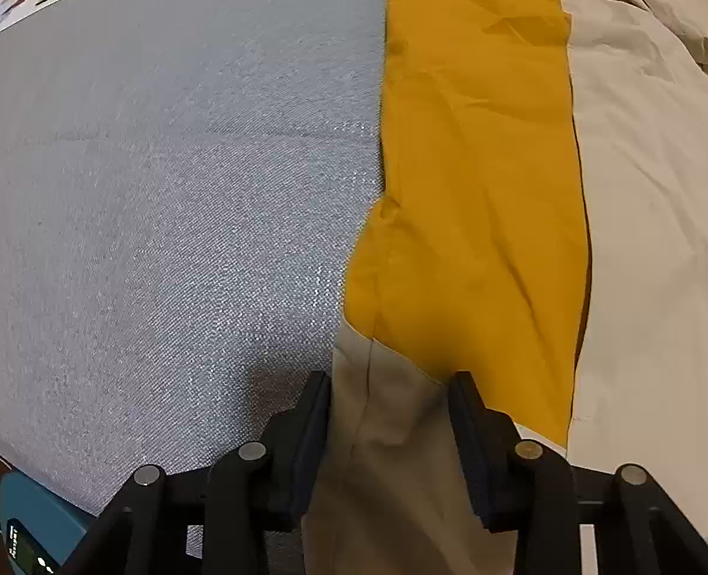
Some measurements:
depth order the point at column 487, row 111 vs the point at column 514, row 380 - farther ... point at column 487, row 111
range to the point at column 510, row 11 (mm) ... 146
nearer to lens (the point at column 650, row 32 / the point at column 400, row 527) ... point at column 400, row 527
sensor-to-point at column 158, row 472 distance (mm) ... 71
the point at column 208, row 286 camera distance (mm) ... 129
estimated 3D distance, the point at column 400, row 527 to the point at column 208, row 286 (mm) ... 108
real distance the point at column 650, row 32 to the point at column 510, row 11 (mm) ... 134
